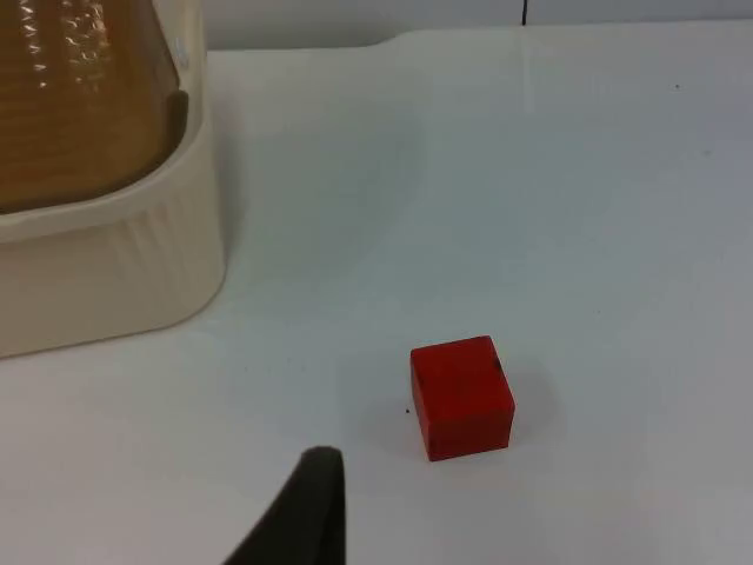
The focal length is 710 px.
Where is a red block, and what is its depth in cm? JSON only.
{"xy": [461, 397], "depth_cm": 39.8}
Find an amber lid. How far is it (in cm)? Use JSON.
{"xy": [71, 106], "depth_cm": 39.5}
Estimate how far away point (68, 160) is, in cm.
39.6
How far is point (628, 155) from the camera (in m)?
0.59
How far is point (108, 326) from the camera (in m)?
0.49
